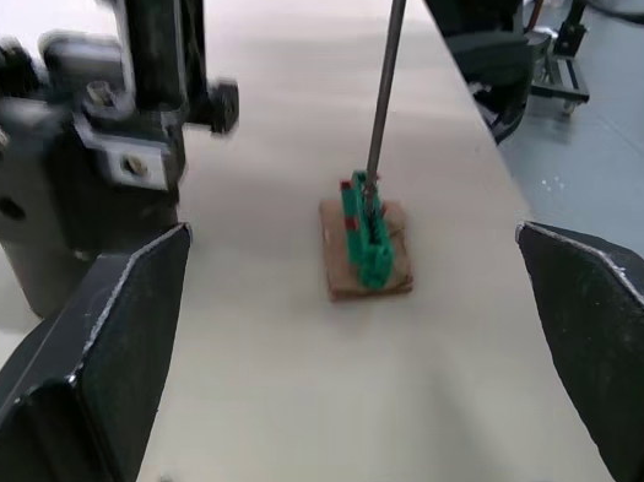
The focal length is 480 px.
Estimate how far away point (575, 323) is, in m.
0.078
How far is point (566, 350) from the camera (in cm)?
8.1
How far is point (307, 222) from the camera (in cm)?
17.8
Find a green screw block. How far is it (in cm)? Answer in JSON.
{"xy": [371, 252], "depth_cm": 14.1}
